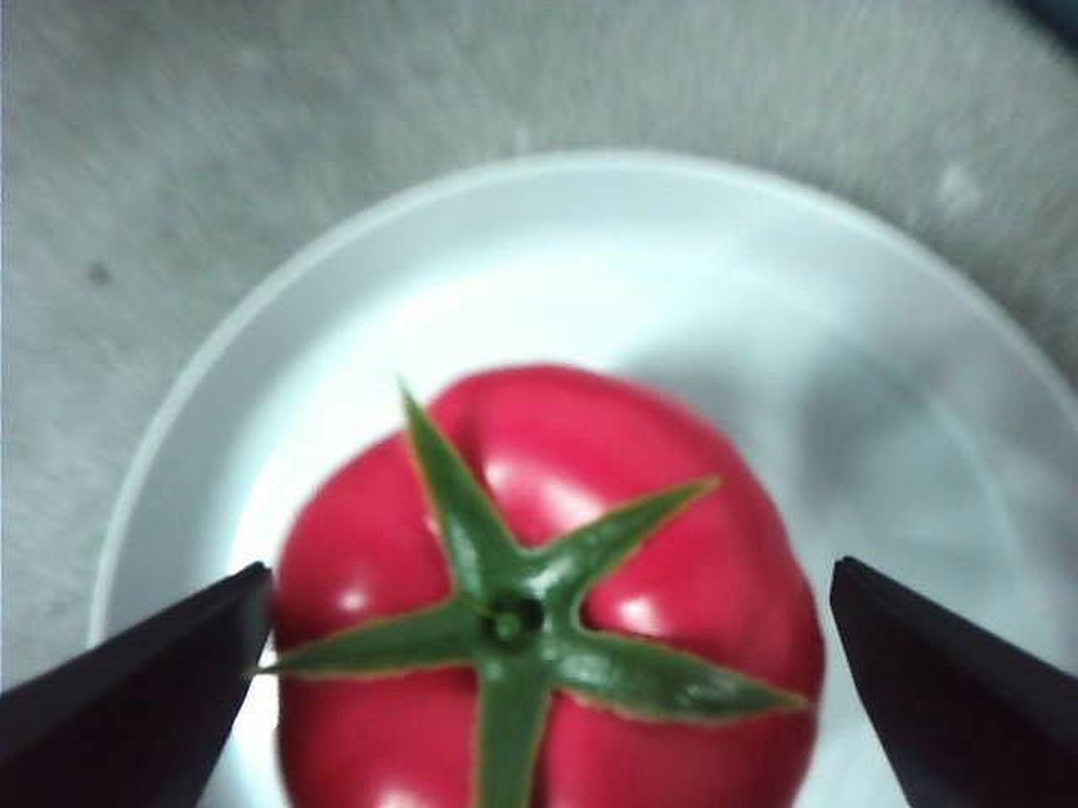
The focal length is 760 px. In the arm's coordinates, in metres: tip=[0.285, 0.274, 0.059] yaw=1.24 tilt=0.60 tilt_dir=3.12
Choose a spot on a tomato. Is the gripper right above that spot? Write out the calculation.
Tomato: at (539, 590)
Spot straight below the gripper: (558, 584)
Gap right in the picture ≈ 0.005 m (measured parallel to the ground, though from here the point appears left of the landing spot)
Gap up in the picture ≈ 0.001 m
Picture right, in the arm's axes = (cos(yaw), sin(yaw)) = (cos(1.24), sin(1.24)) = (0.325, 0.946)
Picture up, in the arm's axes = (-sin(yaw), cos(yaw)) = (-0.946, 0.325)
Move = gap right × picture right + gap up × picture up = 0.005 × (0.325, 0.946) + 0.001 × (-0.946, 0.325) = (0.001, 0.005) m
Goal = tip + move = (0.285, 0.274) + (0.001, 0.005) = (0.286, 0.279) m
Length of the move = √(0.001² + 0.005²) = 0.005 m
Lined up (within 0.02 m)? 0.005 < 0.02, so yes
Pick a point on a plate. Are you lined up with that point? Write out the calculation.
Plate: at (674, 253)
Spot straight below the gripper: (558, 584)
Gap right in the picture ≈ 0.019 m
Gap up in the picture ≈ 0.064 m
Picture right, in the arm's axes = (cos(yaw), sin(yaw)) = (cos(1.24), sin(1.24)) = (0.325, 0.946)
Picture up, in the arm's axes = (-sin(yaw), cos(yaw)) = (-0.946, 0.325)
Move = gap right × picture right + gap up × picture up = 0.019 × (0.325, 0.946) + 0.064 × (-0.946, 0.325) = (-0.054, 0.039) m
Goal = tip + move = (0.285, 0.274) + (-0.054, 0.039) = (0.231, 0.313) m
Length of the move = √((-0.054)² + 0.039²) = 0.067 m
Lined up (within 0.02 m)? 0.067 ≥ 0.02, so no
